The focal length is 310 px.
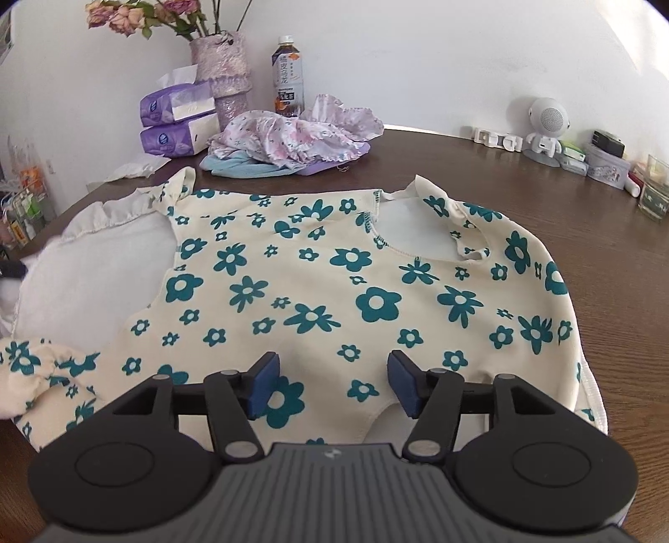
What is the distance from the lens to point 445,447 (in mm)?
56

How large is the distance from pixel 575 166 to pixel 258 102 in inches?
27.60

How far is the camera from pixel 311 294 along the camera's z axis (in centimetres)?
21.2

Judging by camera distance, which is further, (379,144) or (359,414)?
(379,144)

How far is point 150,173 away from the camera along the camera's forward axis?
1.511ft

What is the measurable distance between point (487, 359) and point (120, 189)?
573 mm

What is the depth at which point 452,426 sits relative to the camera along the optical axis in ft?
0.211

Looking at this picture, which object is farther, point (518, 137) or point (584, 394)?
point (518, 137)

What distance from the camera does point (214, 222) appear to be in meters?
0.284

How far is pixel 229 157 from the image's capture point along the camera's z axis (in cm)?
41.6

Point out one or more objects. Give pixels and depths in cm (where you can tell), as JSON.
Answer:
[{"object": "vase", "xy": [224, 71], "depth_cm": 50.4}, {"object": "brown table", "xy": [565, 201], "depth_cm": 34.7}, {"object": "white speaker", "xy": [546, 125], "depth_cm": 43.5}, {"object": "bottle", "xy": [287, 84], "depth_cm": 53.6}, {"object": "rumpled sleeve", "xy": [38, 376]}]

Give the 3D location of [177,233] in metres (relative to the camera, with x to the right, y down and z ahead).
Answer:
(-0.154, -0.049, 0.278)

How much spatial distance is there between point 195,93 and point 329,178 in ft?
1.076

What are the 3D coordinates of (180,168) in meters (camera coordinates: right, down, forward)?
(-0.265, -0.197, 0.464)

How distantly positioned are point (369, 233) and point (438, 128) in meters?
0.466

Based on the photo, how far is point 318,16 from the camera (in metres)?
0.470

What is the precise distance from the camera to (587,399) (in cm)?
13.1

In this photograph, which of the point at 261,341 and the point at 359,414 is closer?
the point at 359,414
